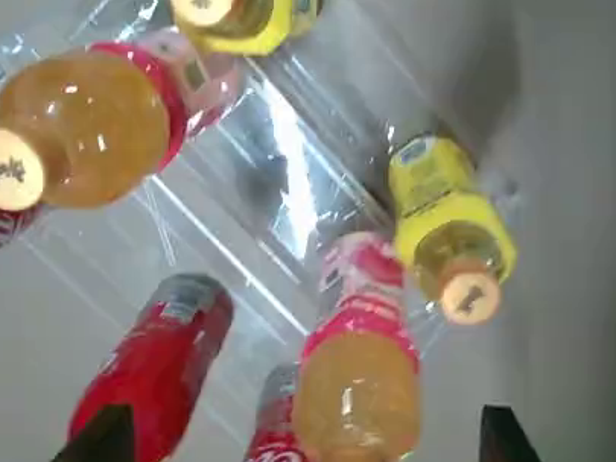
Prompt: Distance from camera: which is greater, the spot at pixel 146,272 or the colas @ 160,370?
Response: spot at pixel 146,272

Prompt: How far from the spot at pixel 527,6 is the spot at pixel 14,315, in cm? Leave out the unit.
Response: 53.9

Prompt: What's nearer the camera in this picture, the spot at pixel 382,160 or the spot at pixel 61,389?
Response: spot at pixel 382,160

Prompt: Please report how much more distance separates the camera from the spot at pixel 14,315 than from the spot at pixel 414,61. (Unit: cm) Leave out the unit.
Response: 13.6

